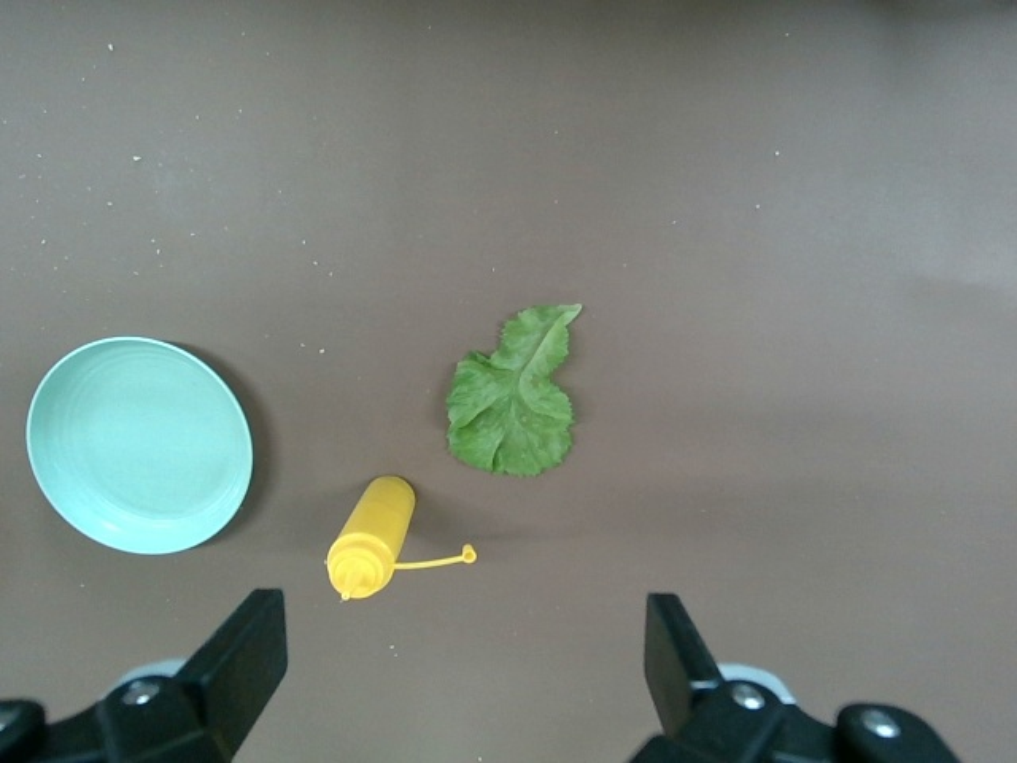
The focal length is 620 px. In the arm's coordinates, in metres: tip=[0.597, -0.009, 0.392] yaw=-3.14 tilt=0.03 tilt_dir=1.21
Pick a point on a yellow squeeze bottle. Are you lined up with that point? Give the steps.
Yellow squeeze bottle: pixel (361, 563)
Going straight down, the gripper lands at: (500, 390)
Gap right in the picture ~ -0.094 m
Gap up in the picture ~ -0.099 m
Picture right, in the arm's axes = (cos(yaw), sin(yaw)) = (cos(-3.14), sin(-3.14)) = (-1.000, -0.002)
Picture up, in the arm's axes = (-sin(yaw), cos(yaw)) = (0.002, -1.000)
Move = gap right * picture right + gap up * picture up = -0.094 * (-1.000, -0.002) + (-0.099) * (0.002, -1.000) = (0.094, 0.099) m
New position = tip + move = (0.597, -0.009) + (0.094, 0.099) = (0.691, 0.090) m
Length of the move = sqrt(0.094**2 + 0.099**2) = 0.137 m
Lined up (within 0.02 m)? 0.137 >= 0.02, so no
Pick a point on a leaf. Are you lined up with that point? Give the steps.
Leaf: pixel (510, 414)
Going straight down, the gripper lands at: (500, 390)
Gap right in the picture ~ 0.009 m
Gap up in the picture ~ -0.022 m
Picture right, in the arm's axes = (cos(yaw), sin(yaw)) = (cos(-3.14), sin(-3.14)) = (-1.000, -0.002)
Picture up, in the arm's axes = (-sin(yaw), cos(yaw)) = (0.002, -1.000)
Move = gap right * picture right + gap up * picture up = 0.009 * (-1.000, -0.002) + (-0.022) * (0.002, -1.000) = (-0.009, 0.022) m
New position = tip + move = (0.597, -0.009) + (-0.009, 0.022) = (0.588, 0.013) m
Length of the move = sqrt((-0.009)**2 + 0.022**2) = 0.024 m
Lined up (within 0.02 m)? 0.024 >= 0.02, so no
